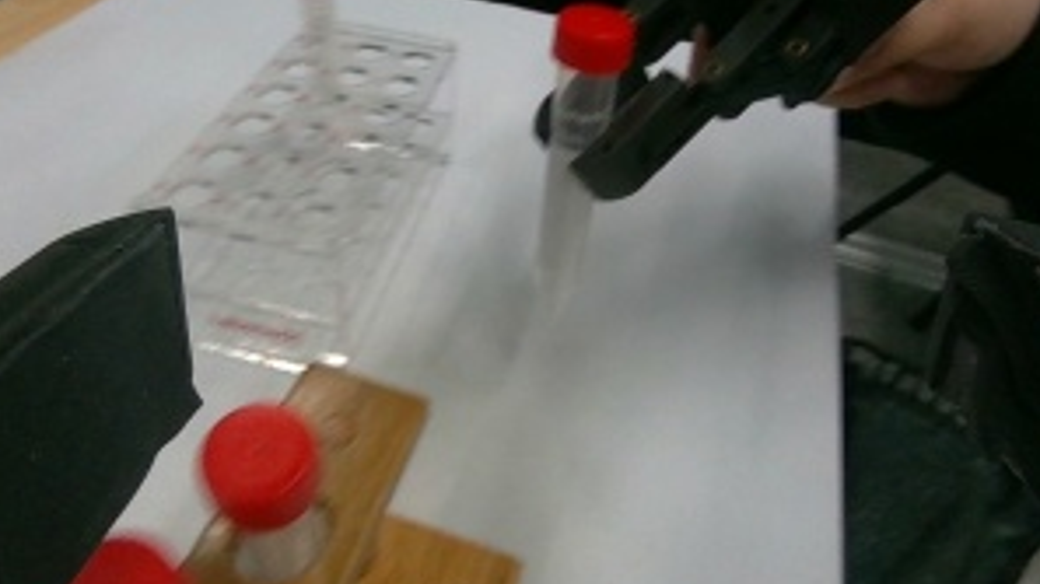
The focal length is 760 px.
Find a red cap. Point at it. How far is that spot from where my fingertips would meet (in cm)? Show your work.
Where the fingertips would meet: pixel (551, 261), depth ~ 11.4 cm
Red cap: pixel (260, 463), depth ~ 13.2 cm
Ahead = object depth - fingertip depth = 13.2 - 11.4 = 1.8 cm
Right of the fingertips ~ -4.9 cm
Down from the fingertips ~ 3.7 cm
Total distance = sqrt(ahead**2 + right**2 + down**2) = sqrt(1.8**2 + (-4.9)**2 + 3.7**2) = 6.4 cm
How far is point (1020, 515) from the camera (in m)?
0.312
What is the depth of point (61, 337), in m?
0.067
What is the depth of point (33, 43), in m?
0.488
